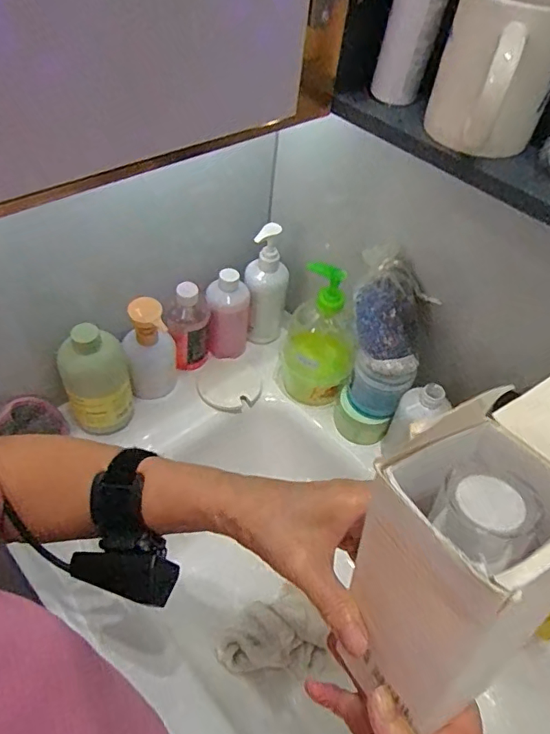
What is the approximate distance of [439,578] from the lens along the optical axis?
0.208m

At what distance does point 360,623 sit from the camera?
26.9cm

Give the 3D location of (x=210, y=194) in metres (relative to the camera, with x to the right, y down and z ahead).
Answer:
(-0.078, -0.207, 0.624)

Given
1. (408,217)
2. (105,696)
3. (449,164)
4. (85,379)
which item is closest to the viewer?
(105,696)

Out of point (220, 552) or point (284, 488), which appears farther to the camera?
point (220, 552)

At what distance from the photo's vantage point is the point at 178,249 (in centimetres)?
65.4

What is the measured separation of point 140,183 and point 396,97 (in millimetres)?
275

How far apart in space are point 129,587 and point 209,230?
1.495 ft

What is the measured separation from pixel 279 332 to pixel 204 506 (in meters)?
0.448

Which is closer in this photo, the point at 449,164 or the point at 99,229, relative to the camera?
the point at 449,164

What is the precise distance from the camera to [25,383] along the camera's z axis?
0.642 metres

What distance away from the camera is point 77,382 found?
54.6cm

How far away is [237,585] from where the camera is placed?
0.631m

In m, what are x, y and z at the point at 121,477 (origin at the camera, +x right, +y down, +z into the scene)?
(-0.102, 0.073, 0.340)

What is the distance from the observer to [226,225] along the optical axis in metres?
0.670

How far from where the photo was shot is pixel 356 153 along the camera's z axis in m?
0.650

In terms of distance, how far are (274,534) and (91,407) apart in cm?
35.4

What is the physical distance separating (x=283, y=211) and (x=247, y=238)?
0.060 meters

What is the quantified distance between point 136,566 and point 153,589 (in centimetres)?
1.9

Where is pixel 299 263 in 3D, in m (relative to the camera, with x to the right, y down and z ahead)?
(0.035, -0.150, 0.761)

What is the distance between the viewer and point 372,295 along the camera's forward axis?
55.5 cm

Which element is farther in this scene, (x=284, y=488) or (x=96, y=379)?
(x=96, y=379)

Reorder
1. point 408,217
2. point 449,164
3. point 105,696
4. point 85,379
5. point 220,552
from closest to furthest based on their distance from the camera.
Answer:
point 105,696, point 449,164, point 85,379, point 220,552, point 408,217
